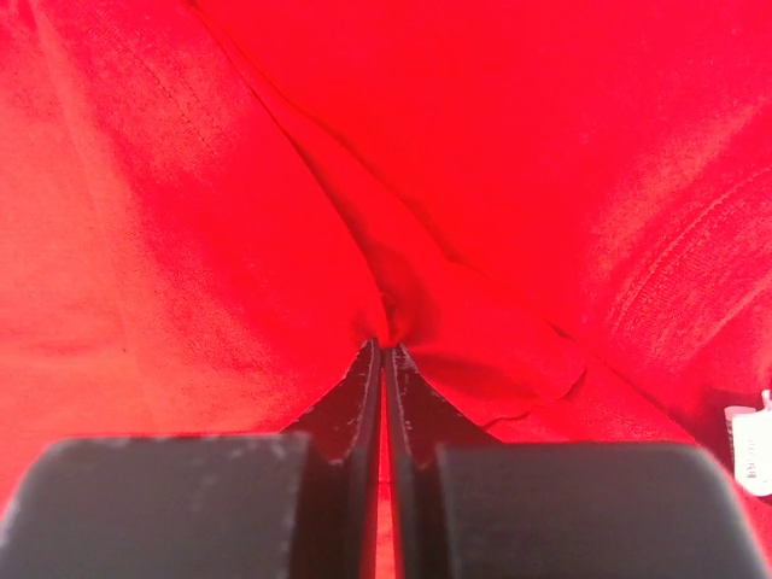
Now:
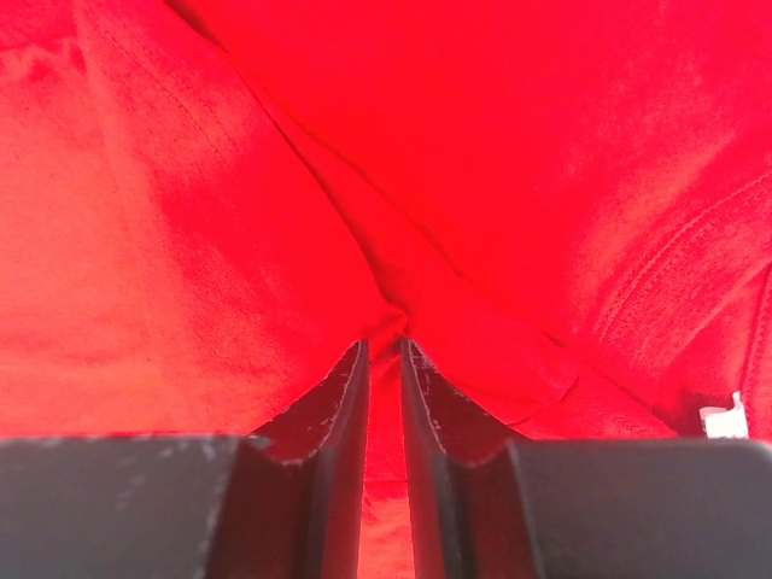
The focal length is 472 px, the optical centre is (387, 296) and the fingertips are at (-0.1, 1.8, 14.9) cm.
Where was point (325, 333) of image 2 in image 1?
[313, 326]
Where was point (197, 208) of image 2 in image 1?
[171, 187]
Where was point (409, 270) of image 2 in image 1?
[405, 258]
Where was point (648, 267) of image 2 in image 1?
[669, 249]
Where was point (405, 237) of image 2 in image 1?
[401, 220]
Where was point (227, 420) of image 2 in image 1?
[211, 416]
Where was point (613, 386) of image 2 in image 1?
[626, 383]
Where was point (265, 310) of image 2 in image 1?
[248, 301]
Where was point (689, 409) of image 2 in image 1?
[712, 409]
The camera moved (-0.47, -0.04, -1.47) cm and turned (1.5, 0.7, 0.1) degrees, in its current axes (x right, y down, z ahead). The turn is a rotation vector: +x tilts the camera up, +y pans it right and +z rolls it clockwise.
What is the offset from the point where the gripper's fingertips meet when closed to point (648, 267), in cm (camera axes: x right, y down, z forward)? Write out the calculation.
Match in image 1: (669, 249)
Lens distortion: small
With the camera's turn undone = (669, 249) rotated by (-1.5, -0.7, -0.1) degrees = (661, 261)
Parallax in x = 661 - 648 = 13 px
Pixels from centre = 661 - 387 = 274 px
Depth = (focal length · move right - pixels from centre · move ahead) / parallax = (472 · (-0.47) - 274 · (-1.47)) / 13 = (-221.84 - (-402.78)) / 13 = 180.94 / 13 = 13.9 cm
Right of the camera = (x - centre x) · depth / focal length = (648 - 387) · 13.9 / 472 = 7.7 cm
Down from the camera = (y - centre y) · depth / focal length = (267 - 296) · 13.9 / 472 = -0.9 cm
From the fingertips = (right, down, depth) - fingertips = (7.7, -0.9, 13.9) - (-0.1, 1.8, 14.9) = (7.8, -2.7, -1.0) cm
Would the fingertips close on that exact spot? no
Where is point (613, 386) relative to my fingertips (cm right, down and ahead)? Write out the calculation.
Match in image 1: (626, 383)
Lens distortion: small
With the camera's turn undone = (626, 383) rotated by (-1.5, -0.7, -0.1) degrees = (620, 395)
Parallax in y = 395 - 386 = 9 px, too small to triangulate
Depth ≈ 15.1 cm
Right of the camera = (x - centre x) · depth / focal length = (613 - 387) · 15.1 / 472 = 7.2 cm
Down from the camera = (y - centre y) · depth / focal length = (386 - 296) · 15.1 / 472 = 2.9 cm
From the fingertips = (right, down, depth) - fingertips = (7.2, 2.9, 15.1) - (-0.1, 1.8, 14.9) = (7.3, 1.1, 0.2) cm
Would the fingertips close on that exact spot? no
